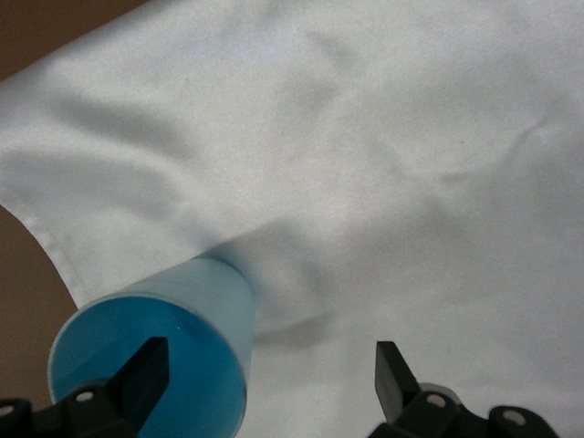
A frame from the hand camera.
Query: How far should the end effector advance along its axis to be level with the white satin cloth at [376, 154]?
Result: 3.5 cm.
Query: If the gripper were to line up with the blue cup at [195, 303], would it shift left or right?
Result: Left.
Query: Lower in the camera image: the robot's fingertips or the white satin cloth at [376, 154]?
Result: The robot's fingertips.
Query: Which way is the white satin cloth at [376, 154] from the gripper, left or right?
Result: Right.
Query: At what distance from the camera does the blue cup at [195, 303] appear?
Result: 13.7 cm.
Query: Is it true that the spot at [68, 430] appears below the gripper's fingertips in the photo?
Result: Yes.
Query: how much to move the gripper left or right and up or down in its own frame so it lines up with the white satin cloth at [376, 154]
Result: Right: 5.4 cm / up: 9.6 cm.
